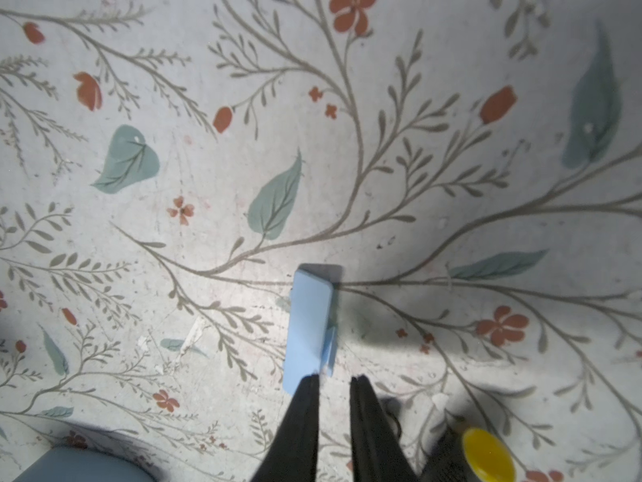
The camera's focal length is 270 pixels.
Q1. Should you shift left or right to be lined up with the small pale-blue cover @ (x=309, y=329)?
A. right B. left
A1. B.

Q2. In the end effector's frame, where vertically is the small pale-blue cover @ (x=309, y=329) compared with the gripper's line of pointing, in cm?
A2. 0.7cm up

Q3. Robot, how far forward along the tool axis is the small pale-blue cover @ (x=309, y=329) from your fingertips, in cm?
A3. 2.0cm

